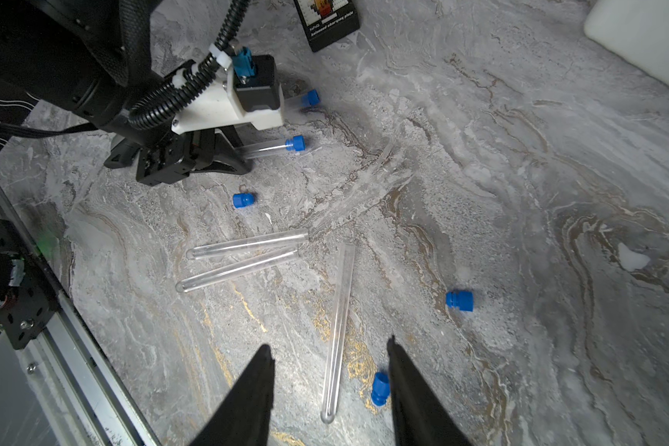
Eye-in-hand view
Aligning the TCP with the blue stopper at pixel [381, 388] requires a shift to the right.
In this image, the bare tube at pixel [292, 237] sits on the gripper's left.
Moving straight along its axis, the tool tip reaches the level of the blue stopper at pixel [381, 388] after 0.073 m.
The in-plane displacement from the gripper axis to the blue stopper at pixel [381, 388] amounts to 0.040 m to the right and 0.133 m down.
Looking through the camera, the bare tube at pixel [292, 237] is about 0.284 m away.
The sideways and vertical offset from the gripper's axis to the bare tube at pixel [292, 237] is 0.048 m to the left and 0.060 m down.
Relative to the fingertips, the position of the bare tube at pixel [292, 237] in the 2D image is higher.
